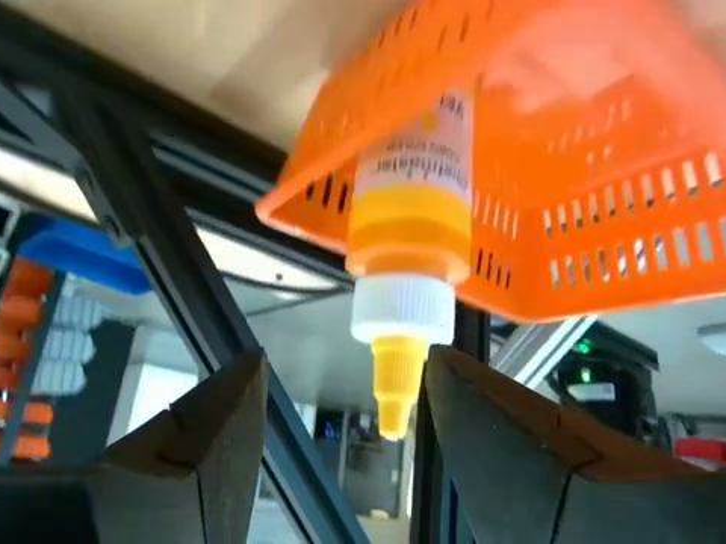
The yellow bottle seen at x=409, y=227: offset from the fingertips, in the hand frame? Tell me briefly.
It's 20 mm to the right, 22 mm up and 36 mm forward.
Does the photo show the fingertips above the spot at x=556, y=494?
Yes.
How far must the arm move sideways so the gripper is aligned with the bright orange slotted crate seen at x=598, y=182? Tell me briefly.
121 mm to the right.
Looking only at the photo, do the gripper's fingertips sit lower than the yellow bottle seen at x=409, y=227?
Yes.
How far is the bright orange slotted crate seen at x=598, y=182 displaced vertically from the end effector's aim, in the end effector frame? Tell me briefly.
Should be 22 mm up.
